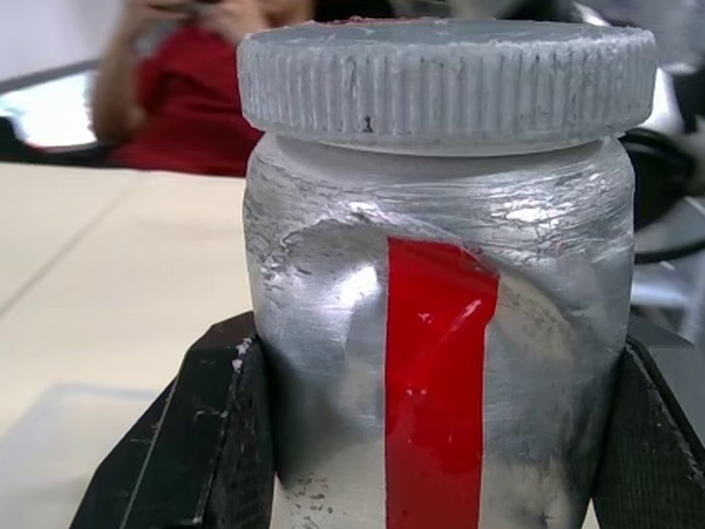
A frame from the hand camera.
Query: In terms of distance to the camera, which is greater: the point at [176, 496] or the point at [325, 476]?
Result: the point at [325, 476]
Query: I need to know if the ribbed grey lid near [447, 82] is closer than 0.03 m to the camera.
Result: no
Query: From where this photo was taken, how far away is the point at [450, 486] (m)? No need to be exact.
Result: 0.08 m
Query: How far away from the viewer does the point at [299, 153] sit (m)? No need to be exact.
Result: 0.07 m
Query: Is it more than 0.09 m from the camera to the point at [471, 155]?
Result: no
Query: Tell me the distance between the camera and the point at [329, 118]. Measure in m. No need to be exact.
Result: 0.07 m
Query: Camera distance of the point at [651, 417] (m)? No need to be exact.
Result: 0.07 m
